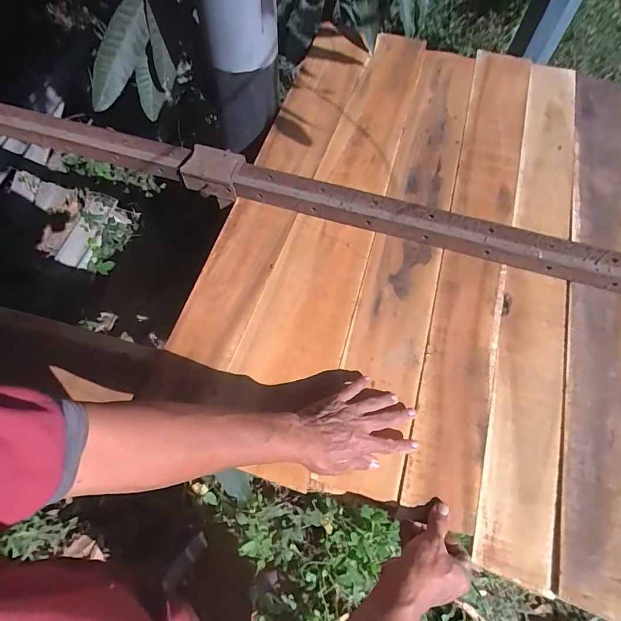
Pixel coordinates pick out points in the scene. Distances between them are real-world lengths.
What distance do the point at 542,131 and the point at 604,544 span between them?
770mm

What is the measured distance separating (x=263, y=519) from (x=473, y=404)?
2.665ft

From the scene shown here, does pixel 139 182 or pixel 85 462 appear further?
pixel 139 182

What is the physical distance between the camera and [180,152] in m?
0.767

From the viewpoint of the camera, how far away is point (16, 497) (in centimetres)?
26.9

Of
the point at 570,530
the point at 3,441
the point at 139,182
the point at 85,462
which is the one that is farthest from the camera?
the point at 139,182

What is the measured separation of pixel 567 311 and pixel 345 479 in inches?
17.40

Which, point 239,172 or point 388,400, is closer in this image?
point 388,400

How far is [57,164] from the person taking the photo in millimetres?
1766

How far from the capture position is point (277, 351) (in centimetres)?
61.6

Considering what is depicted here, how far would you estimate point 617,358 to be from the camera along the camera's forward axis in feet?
1.960

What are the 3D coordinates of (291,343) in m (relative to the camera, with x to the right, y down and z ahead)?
(-0.030, 0.051, 0.621)

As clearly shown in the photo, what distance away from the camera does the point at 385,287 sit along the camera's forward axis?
25.81 inches

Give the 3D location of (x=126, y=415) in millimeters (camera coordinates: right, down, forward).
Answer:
(-159, 91, 341)

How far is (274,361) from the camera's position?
609mm

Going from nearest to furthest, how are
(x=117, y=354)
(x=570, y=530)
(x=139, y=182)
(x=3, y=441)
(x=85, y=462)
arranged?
(x=3, y=441), (x=85, y=462), (x=570, y=530), (x=117, y=354), (x=139, y=182)

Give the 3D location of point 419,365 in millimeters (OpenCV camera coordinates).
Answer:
(165, 83, 594)

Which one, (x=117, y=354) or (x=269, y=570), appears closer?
(x=117, y=354)

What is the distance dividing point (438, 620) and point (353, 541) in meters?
0.374

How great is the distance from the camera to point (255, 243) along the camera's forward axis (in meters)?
0.701

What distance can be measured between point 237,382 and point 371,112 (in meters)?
0.648

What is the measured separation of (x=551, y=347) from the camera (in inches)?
24.04

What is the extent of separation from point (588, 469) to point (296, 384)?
41.1cm
